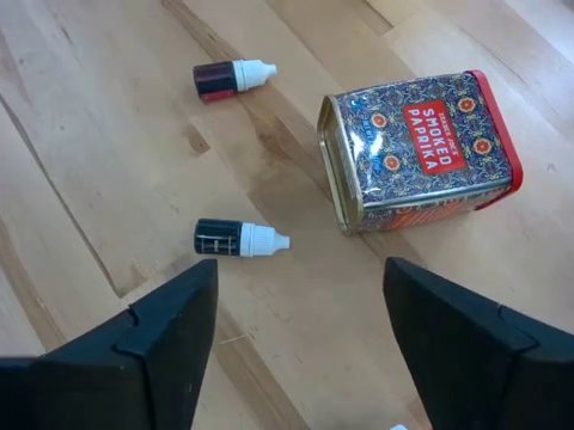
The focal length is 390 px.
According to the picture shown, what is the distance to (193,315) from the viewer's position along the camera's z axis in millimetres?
79

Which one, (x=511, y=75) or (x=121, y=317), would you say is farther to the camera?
(x=511, y=75)

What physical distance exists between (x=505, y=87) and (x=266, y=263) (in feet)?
0.610

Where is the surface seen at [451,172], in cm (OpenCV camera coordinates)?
(7.6, -2.0, 18.2)

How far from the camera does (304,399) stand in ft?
0.630

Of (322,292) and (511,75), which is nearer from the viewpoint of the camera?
(322,292)

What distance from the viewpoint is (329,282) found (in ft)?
0.685

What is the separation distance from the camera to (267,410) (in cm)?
19.0

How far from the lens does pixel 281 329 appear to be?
201 mm

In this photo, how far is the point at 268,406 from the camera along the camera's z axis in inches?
7.49

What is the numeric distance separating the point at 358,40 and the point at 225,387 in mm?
222

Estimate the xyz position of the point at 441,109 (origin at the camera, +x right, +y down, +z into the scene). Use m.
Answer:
(0.075, -0.051, 0.192)

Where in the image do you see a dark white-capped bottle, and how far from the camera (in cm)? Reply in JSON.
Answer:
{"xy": [237, 239], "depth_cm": 19.6}

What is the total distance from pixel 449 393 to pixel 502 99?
22.2 centimetres

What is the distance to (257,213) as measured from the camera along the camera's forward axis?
21.8 cm

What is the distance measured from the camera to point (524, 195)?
228 millimetres

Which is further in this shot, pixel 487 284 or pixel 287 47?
pixel 287 47

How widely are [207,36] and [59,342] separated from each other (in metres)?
0.201

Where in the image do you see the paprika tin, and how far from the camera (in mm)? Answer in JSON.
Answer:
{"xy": [417, 151], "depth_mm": 185}
